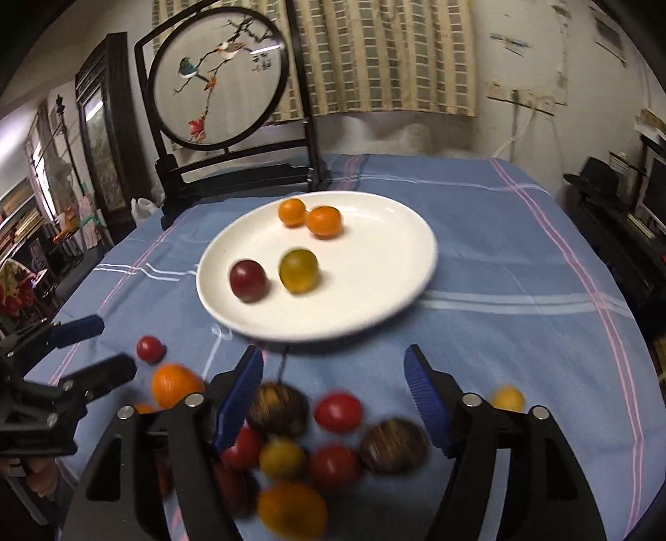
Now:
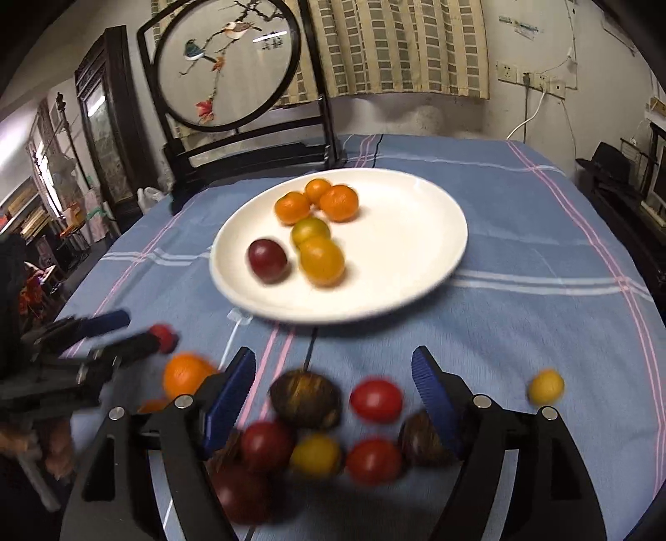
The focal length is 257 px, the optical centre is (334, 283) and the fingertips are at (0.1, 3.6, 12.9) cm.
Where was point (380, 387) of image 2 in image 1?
[342, 400]
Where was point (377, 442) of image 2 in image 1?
[338, 449]
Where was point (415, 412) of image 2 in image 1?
[375, 423]
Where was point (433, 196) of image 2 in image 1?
[407, 219]
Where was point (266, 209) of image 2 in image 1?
[251, 229]
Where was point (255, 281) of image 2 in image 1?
[235, 300]
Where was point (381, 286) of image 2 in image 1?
[352, 306]
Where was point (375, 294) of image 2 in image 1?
[346, 314]
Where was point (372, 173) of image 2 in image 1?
[350, 196]
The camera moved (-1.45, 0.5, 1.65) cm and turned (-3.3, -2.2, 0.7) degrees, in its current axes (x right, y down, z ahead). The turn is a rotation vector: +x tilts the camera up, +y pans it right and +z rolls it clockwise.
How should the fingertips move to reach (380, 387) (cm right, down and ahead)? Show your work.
Match in image 1: (342, 400)
Lens distortion: too large to triangulate
Estimated depth ≈ 13.1 cm
Right of the camera ≈ 2.5 cm
Down from the camera ≈ 5.7 cm
Offset = (right, down, depth) - fingertips = (2.5, 5.7, 13.1) - (0.1, 3.6, 12.9) = (2.4, 2.1, 0.2) cm
Would the fingertips close on that exact spot? no
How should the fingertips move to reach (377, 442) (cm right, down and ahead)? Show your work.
Match in image 1: (338, 449)
Lens distortion: too large to triangulate
Estimated depth ≈ 11.0 cm
Right of the camera ≈ 2.2 cm
Down from the camera ≈ 8.0 cm
Offset = (right, down, depth) - fingertips = (2.2, 8.0, 11.0) - (0.1, 3.6, 12.9) = (2.1, 4.4, -1.9) cm
Would the fingertips close on that exact spot? no
